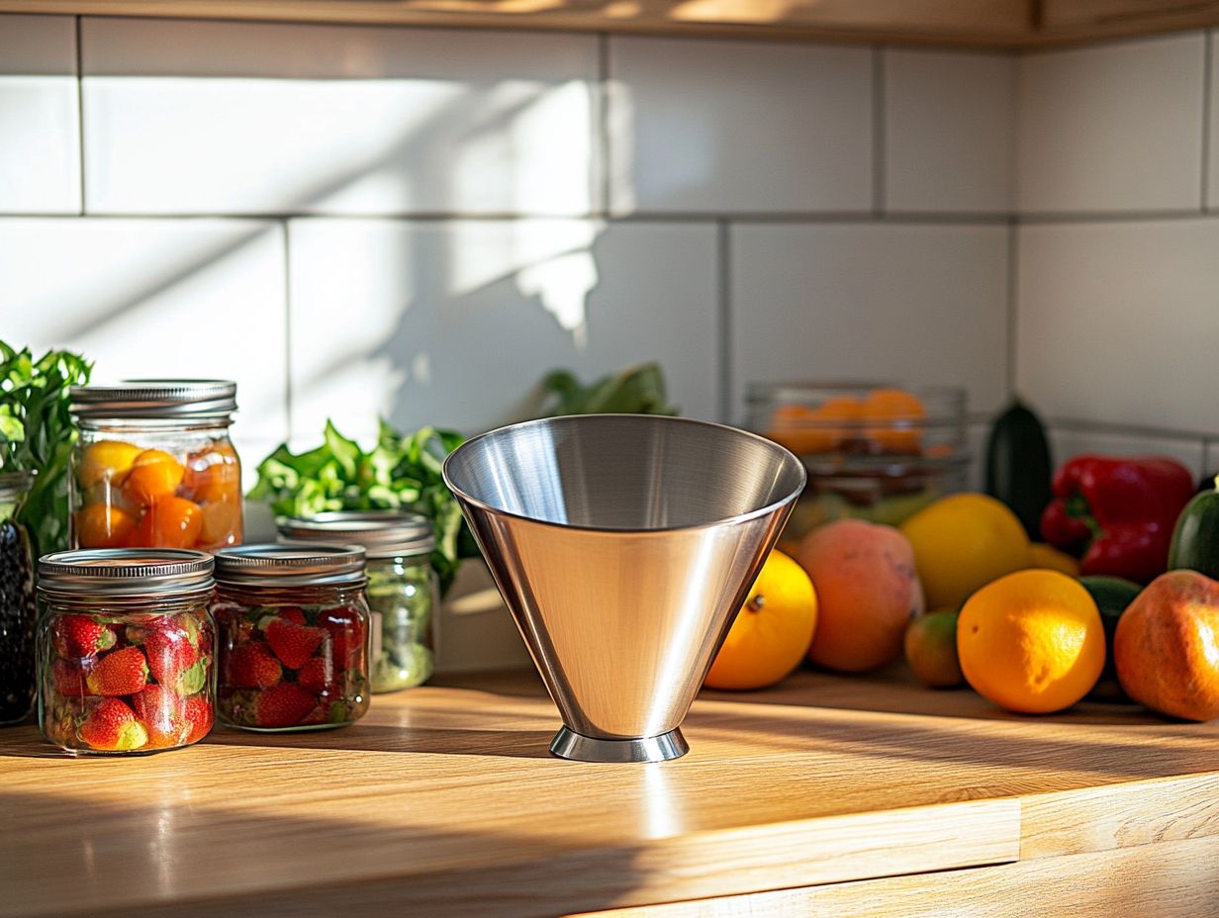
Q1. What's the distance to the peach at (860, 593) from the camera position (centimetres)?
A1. Estimated at 124.4 centimetres.

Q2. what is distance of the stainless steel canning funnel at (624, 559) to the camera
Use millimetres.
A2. The stainless steel canning funnel at (624, 559) sits about 1035 millimetres away.

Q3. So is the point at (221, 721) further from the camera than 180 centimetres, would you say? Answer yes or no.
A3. No

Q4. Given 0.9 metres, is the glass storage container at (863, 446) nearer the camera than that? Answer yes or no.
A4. No

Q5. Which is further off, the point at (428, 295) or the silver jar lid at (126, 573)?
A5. The point at (428, 295) is farther.

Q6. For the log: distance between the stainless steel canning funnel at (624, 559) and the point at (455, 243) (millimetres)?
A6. Roughly 386 millimetres in a straight line.

